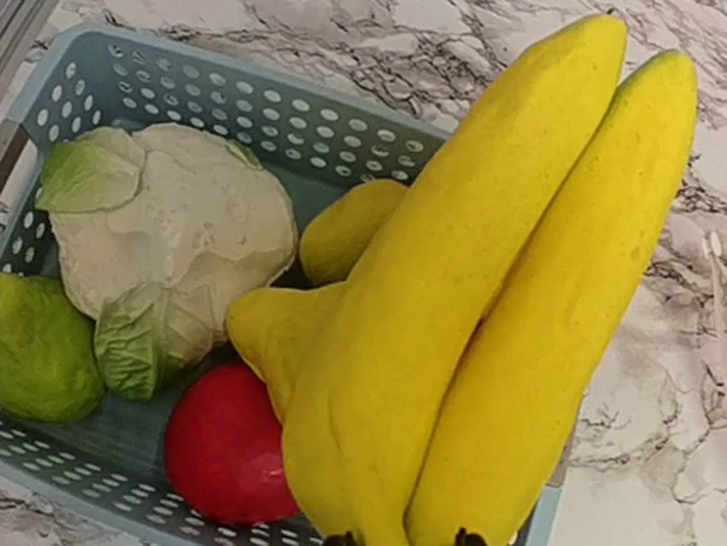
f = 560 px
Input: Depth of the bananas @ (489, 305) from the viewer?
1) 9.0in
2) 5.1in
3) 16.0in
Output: 2)
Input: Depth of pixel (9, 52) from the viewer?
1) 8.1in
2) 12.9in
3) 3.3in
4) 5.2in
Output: 2)
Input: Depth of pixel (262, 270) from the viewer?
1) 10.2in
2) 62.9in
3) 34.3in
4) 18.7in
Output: 1)
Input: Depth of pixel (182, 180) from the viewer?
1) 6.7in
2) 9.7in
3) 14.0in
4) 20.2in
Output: 2)
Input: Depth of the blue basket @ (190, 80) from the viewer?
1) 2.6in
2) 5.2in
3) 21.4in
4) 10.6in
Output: 4)
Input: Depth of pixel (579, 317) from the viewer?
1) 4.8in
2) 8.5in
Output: 1)
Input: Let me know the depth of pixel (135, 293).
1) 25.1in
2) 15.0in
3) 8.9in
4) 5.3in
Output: 3)
